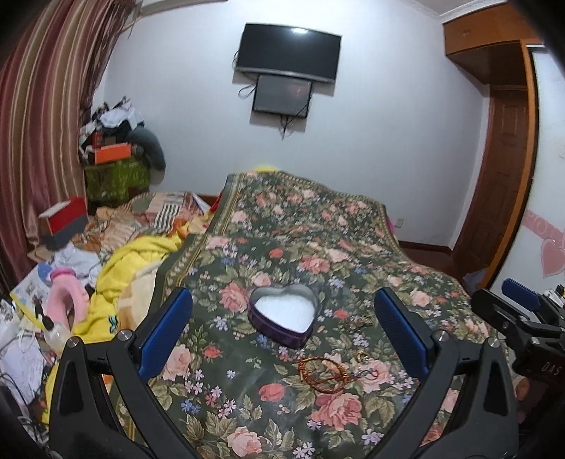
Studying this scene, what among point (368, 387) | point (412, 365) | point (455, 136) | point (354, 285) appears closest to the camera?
point (412, 365)

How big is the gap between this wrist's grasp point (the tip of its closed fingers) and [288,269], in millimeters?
263

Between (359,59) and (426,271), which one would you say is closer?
(426,271)

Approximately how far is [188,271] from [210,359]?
18.2cm

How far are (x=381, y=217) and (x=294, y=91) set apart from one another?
1.05m

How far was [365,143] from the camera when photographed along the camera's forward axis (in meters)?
1.53

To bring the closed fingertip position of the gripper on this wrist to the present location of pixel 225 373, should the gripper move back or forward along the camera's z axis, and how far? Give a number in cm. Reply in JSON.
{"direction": "forward", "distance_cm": 7.0}

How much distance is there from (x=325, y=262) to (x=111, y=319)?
17.27 inches

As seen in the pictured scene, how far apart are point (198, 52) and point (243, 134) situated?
82.5 centimetres

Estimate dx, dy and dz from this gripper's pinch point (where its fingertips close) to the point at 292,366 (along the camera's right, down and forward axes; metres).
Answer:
(0.011, 0.135, 0.096)

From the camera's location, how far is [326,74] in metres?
1.25

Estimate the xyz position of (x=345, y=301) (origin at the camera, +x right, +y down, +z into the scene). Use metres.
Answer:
(0.105, 0.125, 0.343)

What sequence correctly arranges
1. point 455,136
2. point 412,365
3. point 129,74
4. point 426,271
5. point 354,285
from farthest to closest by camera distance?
point 455,136, point 129,74, point 426,271, point 354,285, point 412,365

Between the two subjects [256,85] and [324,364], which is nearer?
[324,364]

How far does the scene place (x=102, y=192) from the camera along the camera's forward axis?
3.829ft

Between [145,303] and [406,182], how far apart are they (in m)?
1.98

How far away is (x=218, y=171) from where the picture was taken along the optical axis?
5.314ft

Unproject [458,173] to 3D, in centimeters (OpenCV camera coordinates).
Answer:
(177.7, -55.3, 160.7)

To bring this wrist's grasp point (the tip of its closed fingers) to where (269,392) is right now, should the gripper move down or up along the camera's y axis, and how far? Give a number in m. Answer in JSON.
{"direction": "down", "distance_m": 0.145}

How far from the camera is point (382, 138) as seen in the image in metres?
1.51

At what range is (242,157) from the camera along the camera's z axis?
1.58 m

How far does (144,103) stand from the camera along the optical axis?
4.318 ft

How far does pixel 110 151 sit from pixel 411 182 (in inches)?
93.98

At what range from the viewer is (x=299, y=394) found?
188mm

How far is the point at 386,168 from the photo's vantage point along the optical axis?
162.0 centimetres

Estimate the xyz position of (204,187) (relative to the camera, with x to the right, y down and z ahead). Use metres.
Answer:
(-0.636, -0.328, 1.671)

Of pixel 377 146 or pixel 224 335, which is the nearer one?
pixel 224 335
